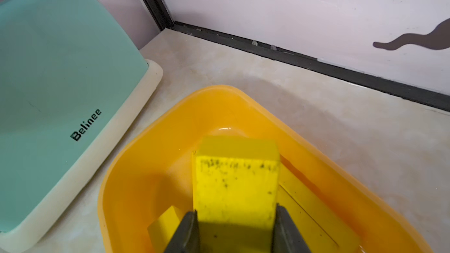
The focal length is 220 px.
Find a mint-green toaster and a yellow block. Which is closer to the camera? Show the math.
Mint-green toaster: pixel (44, 76), depth ≈ 23.4 cm
Yellow block: pixel (236, 164), depth ≈ 7.7 cm
Comparison: 7.7 < 23.4
Closer: yellow block
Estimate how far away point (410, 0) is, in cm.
22.8
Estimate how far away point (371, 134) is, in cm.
22.9
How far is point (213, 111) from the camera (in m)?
0.262
